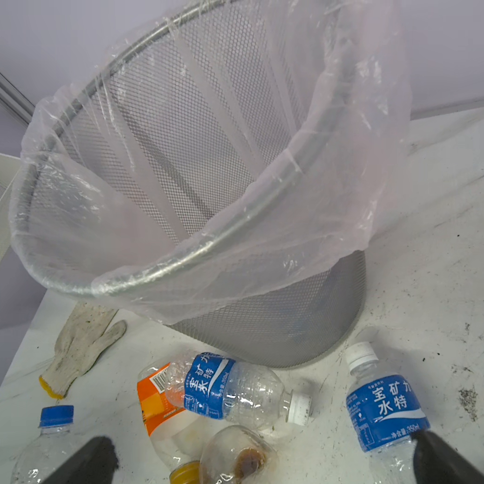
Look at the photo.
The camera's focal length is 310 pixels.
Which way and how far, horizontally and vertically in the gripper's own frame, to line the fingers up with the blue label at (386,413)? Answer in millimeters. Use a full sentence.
In the end effector's frame, pointing the fingers straight at the blue label at (386,413) calls for a shift of 114 millimeters to the right and 141 millimeters down.
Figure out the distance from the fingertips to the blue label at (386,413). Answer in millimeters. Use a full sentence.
From the fingertips, the distance to the blue label at (386,413) comes to 223 millimeters.
